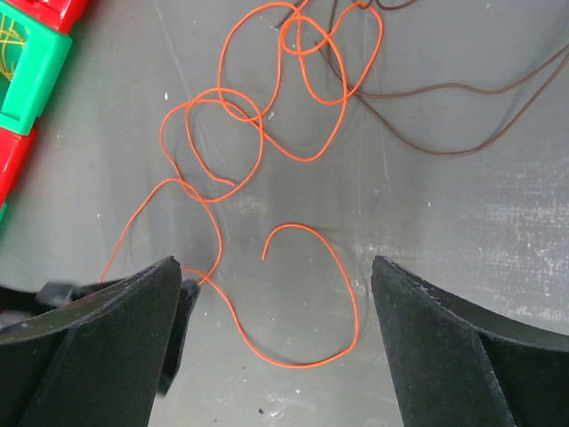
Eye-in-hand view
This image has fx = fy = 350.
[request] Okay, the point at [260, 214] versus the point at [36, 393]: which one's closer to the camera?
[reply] the point at [36, 393]
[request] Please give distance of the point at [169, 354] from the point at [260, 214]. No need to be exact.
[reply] 129 mm
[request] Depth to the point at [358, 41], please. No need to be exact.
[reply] 247 mm
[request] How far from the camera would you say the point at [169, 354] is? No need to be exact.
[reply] 233 mm
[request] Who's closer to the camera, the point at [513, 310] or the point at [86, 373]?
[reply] the point at [86, 373]
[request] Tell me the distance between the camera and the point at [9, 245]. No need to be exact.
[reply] 472 mm
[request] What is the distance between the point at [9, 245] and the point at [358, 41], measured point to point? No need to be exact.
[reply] 512 mm
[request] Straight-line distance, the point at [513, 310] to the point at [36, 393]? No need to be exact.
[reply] 259 mm
